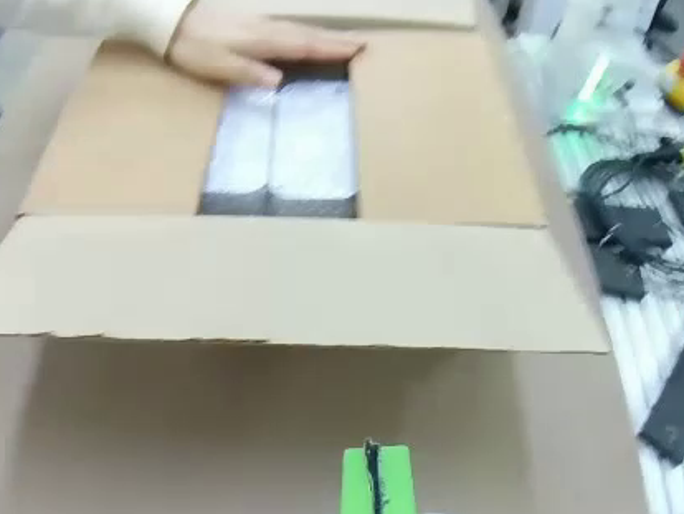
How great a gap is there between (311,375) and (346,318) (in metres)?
0.16

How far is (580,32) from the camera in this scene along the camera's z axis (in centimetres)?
81.0

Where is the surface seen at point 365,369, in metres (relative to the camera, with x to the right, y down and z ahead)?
(0.018, 0.081, 0.427)

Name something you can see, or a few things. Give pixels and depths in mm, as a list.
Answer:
- open cardboard box (275, 285): 302 mm

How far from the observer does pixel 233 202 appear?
1.411 ft

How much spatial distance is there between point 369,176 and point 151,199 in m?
0.15

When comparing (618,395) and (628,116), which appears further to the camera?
(628,116)

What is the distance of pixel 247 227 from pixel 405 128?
0.15 metres

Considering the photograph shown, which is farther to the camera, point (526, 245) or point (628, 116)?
point (628, 116)

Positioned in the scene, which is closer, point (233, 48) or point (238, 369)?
point (238, 369)

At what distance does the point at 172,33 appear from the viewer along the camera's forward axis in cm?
45.3

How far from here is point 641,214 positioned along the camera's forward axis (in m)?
0.74

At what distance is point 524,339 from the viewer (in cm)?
27.2

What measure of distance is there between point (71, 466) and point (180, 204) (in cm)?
19.5

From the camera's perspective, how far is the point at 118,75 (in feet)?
1.53

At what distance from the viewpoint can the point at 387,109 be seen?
0.45 metres

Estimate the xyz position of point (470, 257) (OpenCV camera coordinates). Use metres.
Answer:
(0.074, -0.001, 0.341)

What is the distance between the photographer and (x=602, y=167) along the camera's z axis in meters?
0.80
